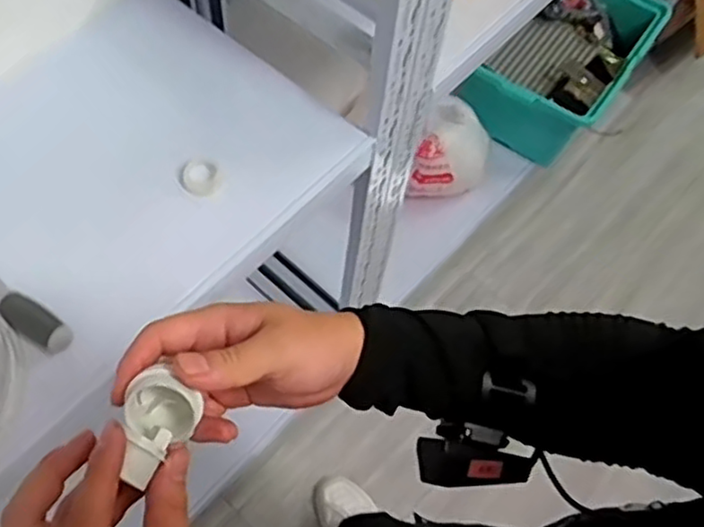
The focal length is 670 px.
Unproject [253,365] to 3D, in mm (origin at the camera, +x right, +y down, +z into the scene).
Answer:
(-54, 55, 363)

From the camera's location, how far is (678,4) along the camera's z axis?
2.094 m

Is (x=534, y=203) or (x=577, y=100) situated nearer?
(x=577, y=100)

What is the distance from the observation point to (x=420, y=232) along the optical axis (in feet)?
5.813

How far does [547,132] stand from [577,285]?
42.5cm

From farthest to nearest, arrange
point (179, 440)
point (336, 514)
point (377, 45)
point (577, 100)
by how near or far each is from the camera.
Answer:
point (577, 100), point (336, 514), point (377, 45), point (179, 440)

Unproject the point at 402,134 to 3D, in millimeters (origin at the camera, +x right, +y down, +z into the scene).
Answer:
(62, -164, 866)

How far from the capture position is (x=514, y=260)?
1854 mm

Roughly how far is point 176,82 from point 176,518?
2.241 feet

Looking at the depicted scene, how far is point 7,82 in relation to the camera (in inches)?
32.95

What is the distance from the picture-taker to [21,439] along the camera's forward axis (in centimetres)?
67.5

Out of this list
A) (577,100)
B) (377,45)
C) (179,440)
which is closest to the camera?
(179,440)

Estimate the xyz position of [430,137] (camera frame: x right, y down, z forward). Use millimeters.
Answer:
(173, -287, 1557)

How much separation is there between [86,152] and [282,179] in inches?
10.96

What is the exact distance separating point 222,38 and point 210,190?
0.797ft

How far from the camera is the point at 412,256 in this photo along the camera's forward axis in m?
1.813

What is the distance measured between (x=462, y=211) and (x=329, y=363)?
4.551 ft

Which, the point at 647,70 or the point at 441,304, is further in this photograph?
the point at 647,70

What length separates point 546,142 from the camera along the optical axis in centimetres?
182.2

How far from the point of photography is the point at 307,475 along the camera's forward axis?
152.3cm

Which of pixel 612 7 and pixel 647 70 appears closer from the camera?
pixel 612 7

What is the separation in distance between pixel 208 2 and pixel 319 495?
3.496ft

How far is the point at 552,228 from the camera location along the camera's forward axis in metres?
1.848
